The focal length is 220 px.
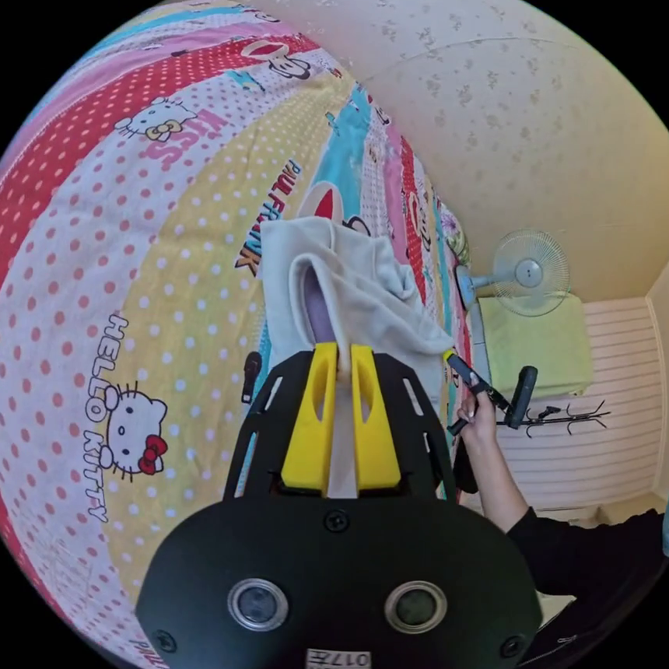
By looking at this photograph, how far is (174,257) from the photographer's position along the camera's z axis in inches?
5.02

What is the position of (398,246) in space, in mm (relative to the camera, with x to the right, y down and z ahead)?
(143, -202, 465)

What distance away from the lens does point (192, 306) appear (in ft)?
0.450

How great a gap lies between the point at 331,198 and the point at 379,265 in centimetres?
11.7

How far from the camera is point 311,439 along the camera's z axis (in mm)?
72

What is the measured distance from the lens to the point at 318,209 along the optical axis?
0.806 ft

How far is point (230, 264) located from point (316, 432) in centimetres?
14.8

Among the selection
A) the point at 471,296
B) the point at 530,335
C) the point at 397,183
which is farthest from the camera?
the point at 530,335

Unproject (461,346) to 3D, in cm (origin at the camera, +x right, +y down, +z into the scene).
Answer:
(53.8, 4.5, 83.3)

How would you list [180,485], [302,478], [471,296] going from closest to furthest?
[302,478] < [180,485] < [471,296]

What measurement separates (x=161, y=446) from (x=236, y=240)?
6.42 inches

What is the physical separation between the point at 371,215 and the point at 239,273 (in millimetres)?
301

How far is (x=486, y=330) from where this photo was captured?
5.490 ft

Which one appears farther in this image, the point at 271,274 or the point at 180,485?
the point at 271,274

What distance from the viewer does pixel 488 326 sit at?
1.672m

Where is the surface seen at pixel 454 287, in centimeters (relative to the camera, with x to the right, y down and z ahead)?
(54.6, -22.3, 90.2)

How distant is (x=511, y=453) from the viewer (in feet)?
4.773

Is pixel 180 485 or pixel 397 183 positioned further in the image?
pixel 397 183

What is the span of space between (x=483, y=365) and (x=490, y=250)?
3.220 feet

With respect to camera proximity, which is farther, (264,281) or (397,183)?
(397,183)

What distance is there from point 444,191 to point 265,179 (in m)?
1.139

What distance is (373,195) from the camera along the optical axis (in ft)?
1.332

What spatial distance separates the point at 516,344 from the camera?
1489mm
